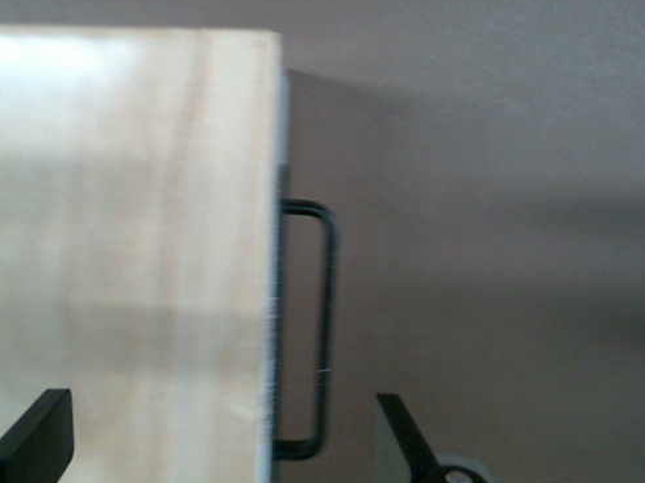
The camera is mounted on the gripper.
Operator: Is the handle at column 308, row 450 less than 110 mm away from the gripper tips or not? Write 1 for yes and 0 for no.
Robot: 0
